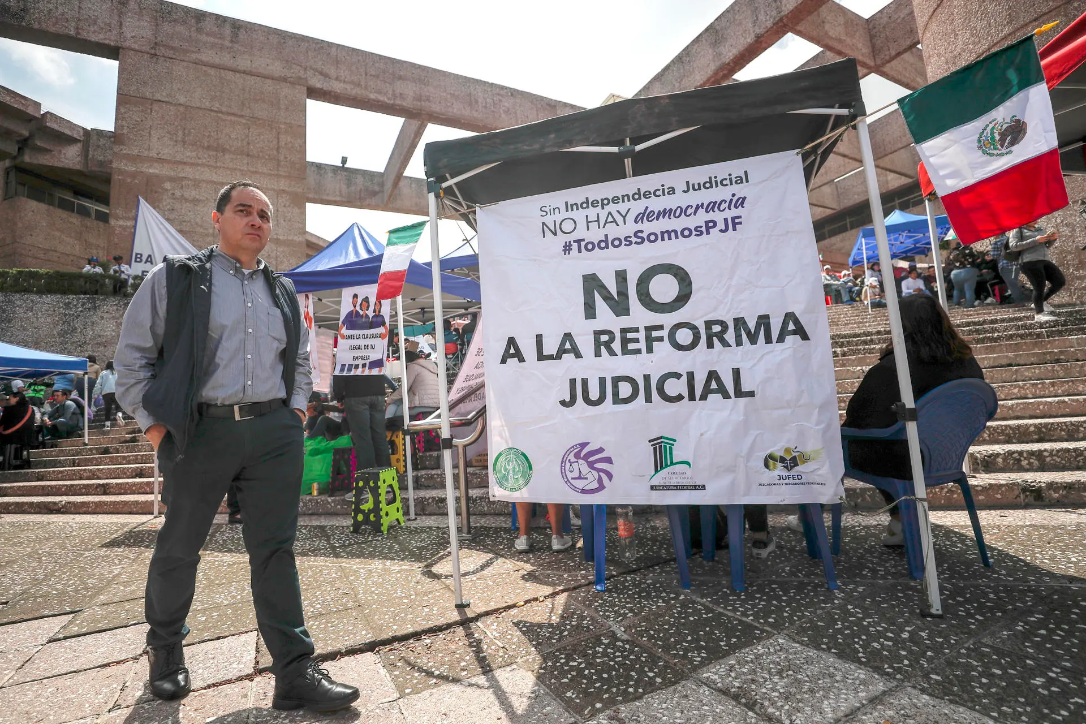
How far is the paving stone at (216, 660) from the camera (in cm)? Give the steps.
Endpoints: (186, 665), (256, 648)
Actual size ~ 33.8 cm
Apparent size = sqrt((256 - 186)**2 + (665 - 648)**2) = 72 px
Focal length ~ 510 px
Distance = focal length * actual size / apparent size = 510 * 33.8 / 72 = 239.4 cm
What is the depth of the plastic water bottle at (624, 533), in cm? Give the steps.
Endpoints: (623, 505), (629, 562)
Actual size ~ 36.1 cm
Apparent size = sqrt((629 - 623)**2 + (562 - 505)**2) = 57 px
Distance = focal length * actual size / apparent size = 510 * 36.1 / 57 = 323.0 cm
